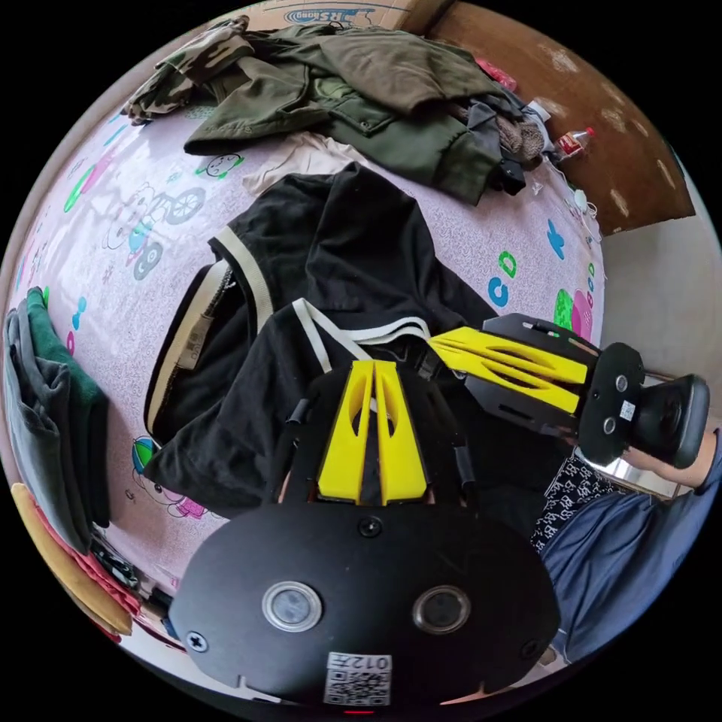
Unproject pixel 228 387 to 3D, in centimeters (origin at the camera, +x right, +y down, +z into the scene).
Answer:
(-13.6, 2.1, 18.5)

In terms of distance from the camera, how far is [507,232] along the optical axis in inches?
10.34

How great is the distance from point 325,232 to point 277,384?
149 mm

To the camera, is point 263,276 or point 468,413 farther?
point 468,413

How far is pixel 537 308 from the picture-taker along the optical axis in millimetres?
285

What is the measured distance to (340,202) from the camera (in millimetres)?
149

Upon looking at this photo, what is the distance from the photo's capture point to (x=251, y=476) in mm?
175

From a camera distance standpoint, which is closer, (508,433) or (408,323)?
(408,323)

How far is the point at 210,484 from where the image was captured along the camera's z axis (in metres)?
0.163

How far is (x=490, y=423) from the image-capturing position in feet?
0.851

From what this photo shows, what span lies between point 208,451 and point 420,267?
284 mm

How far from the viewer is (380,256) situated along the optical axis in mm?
201

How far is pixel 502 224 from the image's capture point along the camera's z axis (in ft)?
0.854

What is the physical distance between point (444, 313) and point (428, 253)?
0.066 meters

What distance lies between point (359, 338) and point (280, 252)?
11.9 cm

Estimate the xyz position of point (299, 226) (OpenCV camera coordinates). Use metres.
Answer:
(-0.066, -0.142, 0.181)

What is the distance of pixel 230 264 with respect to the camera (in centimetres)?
16.2

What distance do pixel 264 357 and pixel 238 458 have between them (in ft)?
0.338

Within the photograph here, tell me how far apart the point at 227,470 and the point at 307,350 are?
0.469 feet

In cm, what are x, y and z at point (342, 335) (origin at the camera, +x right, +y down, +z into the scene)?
(-2.1, -3.0, 19.6)
